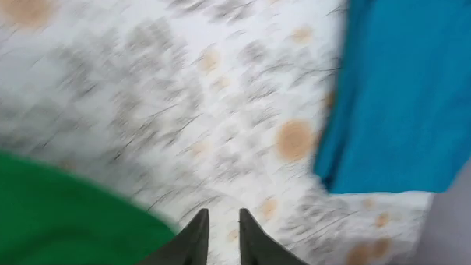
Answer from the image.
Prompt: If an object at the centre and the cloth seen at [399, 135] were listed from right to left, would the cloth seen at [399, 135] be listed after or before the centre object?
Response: Before

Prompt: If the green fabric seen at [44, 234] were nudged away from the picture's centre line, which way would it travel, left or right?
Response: Left

